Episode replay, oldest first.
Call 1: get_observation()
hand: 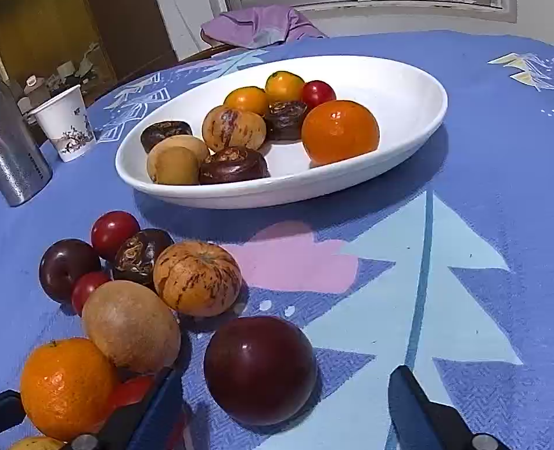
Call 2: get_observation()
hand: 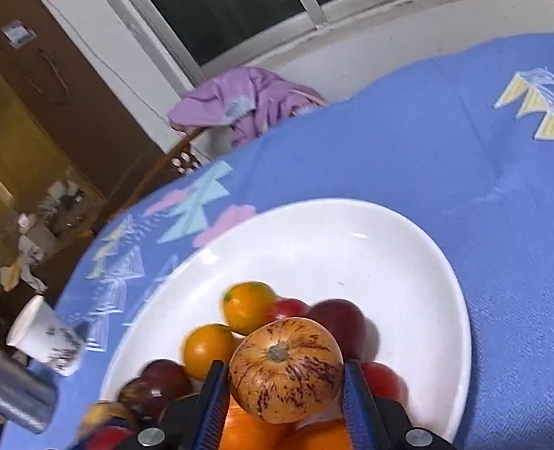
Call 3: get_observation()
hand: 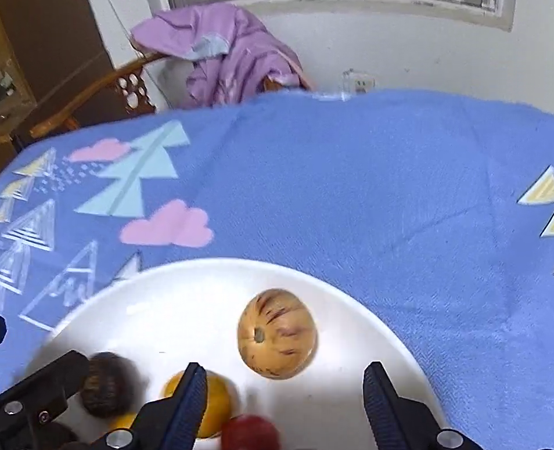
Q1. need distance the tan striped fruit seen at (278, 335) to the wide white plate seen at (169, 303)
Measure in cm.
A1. 8.0

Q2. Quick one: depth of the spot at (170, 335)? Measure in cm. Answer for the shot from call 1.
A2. 13.7

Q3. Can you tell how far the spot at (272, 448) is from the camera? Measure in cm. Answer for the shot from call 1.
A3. 11.0

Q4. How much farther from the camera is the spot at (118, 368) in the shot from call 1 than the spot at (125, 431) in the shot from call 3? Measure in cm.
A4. 5.5

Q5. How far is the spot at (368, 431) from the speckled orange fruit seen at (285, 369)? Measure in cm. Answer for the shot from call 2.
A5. 3.6

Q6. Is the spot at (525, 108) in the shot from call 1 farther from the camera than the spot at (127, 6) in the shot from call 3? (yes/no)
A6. No.

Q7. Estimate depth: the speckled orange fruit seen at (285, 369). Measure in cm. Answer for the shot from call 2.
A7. 10.5

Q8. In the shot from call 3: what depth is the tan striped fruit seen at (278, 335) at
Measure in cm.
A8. 16.7

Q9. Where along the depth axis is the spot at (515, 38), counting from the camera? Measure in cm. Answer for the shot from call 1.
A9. 44.5

